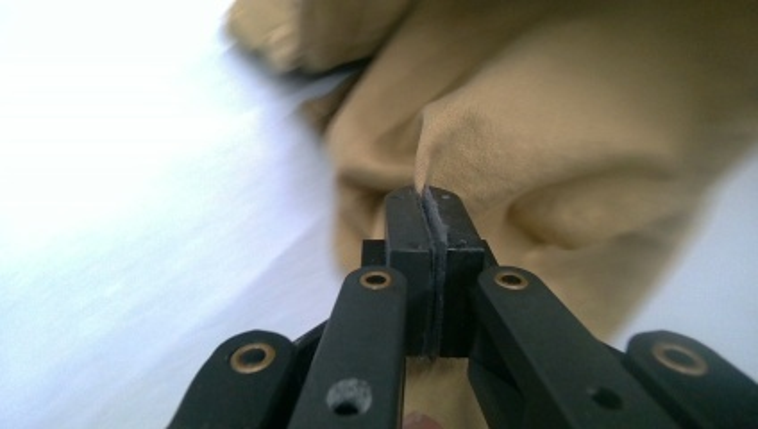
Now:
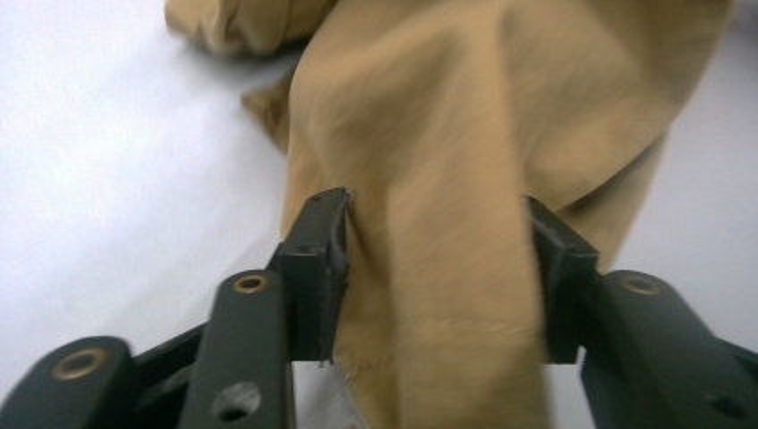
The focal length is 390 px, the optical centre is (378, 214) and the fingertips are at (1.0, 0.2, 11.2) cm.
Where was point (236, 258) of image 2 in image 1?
[279, 255]
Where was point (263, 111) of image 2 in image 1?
[321, 116]
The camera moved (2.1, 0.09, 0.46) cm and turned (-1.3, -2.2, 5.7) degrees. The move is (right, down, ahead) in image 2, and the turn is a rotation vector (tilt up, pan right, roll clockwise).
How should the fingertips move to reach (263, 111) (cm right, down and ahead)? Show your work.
In image 1: (321, 116)
Lens distortion: small
With the camera's turn undone = (321, 116) rotated by (1.3, 2.2, -5.7) degrees = (326, 113)
Disparity in x = 326 - 263 = 63 px
Pixels from centre = 326 - 378 = -52 px
Depth = (focal length * move right - pixels from centre * move ahead) / disparity = (390 * 2.1 - (-52) * 0.46) / 63 = (819 - (-23.92)) / 63 = 842.92 / 63 = 13.4 cm
Right of the camera = (x - centre x) * depth / focal length = (263 - 378) * 13.4 / 390 = -4.0 cm
Down from the camera = (y - centre y) * depth / focal length = (111 - 214) * 13.4 / 390 = -3.5 cm
Offset = (right, down, depth) - fingertips = (-4.0, -3.5, 13.4) - (1.0, 0.2, 11.2) = (-5.0, -3.7, 2.2) cm
Is that point where the fingertips would close? no
